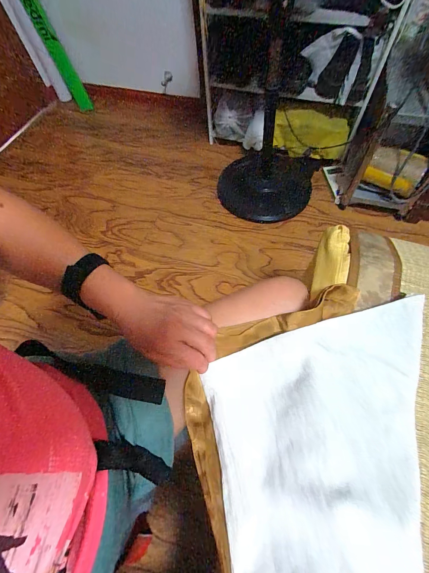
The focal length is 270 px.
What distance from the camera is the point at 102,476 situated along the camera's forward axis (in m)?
0.302

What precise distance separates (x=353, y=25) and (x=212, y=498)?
1.256 m

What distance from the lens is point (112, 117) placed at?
1.458 meters

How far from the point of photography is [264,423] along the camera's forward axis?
0.312m

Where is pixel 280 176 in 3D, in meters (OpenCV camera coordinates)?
(0.302, -0.504, 1.235)

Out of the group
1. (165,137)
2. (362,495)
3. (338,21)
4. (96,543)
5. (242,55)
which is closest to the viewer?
(362,495)

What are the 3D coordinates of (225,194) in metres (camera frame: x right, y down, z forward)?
(0.051, -0.445, 1.298)

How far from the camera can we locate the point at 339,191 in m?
1.077

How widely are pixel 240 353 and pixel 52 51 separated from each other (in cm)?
169.7

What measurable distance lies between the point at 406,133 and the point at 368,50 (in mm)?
315

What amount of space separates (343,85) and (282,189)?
41.6 cm

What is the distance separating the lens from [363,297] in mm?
351

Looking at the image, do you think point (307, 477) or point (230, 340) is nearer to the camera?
point (307, 477)

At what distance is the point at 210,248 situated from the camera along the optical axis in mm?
1039

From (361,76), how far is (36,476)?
1311mm

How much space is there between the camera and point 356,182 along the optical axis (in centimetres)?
101.4

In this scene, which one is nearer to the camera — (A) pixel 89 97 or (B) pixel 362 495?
(B) pixel 362 495

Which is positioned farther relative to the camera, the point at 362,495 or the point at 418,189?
the point at 418,189

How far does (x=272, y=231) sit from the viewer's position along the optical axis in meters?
1.051

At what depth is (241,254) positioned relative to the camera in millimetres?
1012

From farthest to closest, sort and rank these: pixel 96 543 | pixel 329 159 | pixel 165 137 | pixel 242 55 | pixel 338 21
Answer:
pixel 165 137 > pixel 329 159 > pixel 242 55 > pixel 338 21 > pixel 96 543

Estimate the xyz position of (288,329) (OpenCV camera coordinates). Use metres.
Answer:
(0.091, 0.053, 0.331)

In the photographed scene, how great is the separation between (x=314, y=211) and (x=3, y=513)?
118.2 centimetres
